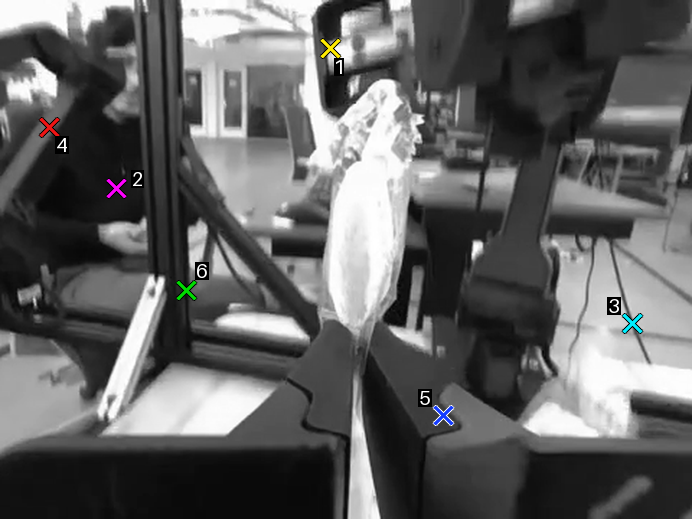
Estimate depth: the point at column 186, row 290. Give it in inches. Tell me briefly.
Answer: I'd estimate 20.3 inches.
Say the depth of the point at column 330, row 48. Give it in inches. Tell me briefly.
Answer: Around 8.3 inches.
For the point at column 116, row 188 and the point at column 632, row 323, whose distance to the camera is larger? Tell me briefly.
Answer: The point at column 632, row 323, I'd say.
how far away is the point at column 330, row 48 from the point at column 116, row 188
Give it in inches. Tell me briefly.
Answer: Approximately 45.5 inches.
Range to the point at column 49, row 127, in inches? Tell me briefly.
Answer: Close to 22.4 inches.
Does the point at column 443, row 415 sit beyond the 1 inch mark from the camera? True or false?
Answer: True.
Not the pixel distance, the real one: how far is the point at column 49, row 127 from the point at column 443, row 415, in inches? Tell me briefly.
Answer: They're about 26.3 inches apart.
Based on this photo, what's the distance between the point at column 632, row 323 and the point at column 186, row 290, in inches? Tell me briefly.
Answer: About 119.1 inches apart.
